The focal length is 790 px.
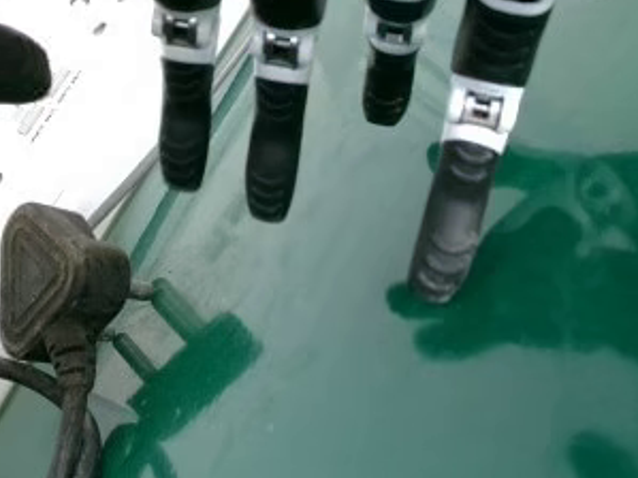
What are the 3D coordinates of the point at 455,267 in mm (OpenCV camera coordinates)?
(21, 5, 121)

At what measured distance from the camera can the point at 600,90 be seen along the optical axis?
127 millimetres

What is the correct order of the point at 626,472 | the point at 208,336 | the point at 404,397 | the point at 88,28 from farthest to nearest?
the point at 88,28, the point at 208,336, the point at 404,397, the point at 626,472

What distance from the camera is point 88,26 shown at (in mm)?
358

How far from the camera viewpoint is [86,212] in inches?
11.86

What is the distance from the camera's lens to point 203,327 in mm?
187

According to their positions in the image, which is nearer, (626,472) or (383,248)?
(626,472)

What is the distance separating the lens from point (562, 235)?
11.3 cm

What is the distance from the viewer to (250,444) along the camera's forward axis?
142 millimetres

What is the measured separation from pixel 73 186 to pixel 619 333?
10.04 inches

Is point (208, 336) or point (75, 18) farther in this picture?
point (75, 18)

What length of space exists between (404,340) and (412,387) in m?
0.011

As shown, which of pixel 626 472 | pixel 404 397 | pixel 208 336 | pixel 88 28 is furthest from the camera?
pixel 88 28

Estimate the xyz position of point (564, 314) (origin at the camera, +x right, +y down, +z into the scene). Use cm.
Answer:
(3.3, 1.1, 10.4)

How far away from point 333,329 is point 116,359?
9.4cm

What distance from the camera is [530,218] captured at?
0.396ft

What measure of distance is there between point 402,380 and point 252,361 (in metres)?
0.046

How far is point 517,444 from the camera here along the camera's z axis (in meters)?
0.096

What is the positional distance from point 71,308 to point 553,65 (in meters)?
0.133

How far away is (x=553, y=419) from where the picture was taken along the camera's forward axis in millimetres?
95

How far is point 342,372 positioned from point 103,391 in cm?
9.8

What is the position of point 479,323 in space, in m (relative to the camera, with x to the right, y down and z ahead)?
(0.024, 0.013, 0.116)

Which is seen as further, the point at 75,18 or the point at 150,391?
the point at 75,18
